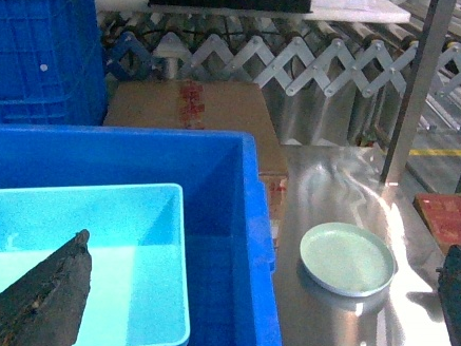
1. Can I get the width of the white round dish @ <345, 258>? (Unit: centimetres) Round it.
Best guess: 19 centimetres.
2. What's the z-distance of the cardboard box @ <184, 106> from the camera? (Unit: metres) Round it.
Close to 1.02 metres.
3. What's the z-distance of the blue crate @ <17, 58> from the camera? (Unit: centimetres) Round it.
65 centimetres, roughly.
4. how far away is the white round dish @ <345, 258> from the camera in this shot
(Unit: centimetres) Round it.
Somewhere near 86 centimetres.
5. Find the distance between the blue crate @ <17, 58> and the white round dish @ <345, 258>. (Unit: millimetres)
701 millimetres or so.
